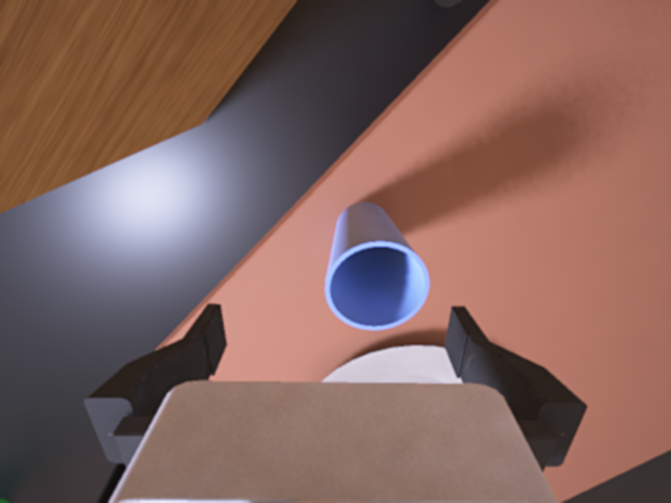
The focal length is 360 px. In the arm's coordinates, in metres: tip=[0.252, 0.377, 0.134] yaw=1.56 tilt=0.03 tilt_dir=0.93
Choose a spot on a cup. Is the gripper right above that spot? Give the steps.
Cup: pixel (374, 271)
Spot straight below the gripper: (331, 187)
Error right in the picture ≈ 0.037 m
Error up in the picture ≈ -0.062 m
Picture right, in the arm's axes = (cos(yaw), sin(yaw)) = (cos(1.56), sin(1.56)) = (0.011, 1.000)
Picture up, in the arm's axes = (-sin(yaw), cos(yaw)) = (-1.000, 0.011)
Move = error right × picture right + error up × picture up = 0.037 × (0.011, 1.000) + (-0.062) × (-1.000, 0.011) = (0.062, 0.036) m
Target = tip + move = (0.252, 0.377) + (0.062, 0.036) = (0.314, 0.413) m
Distance to move = √(0.062² + 0.036²) = 0.072 m
Lined up (within 0.02 m)? 0.072 ≥ 0.02, so no
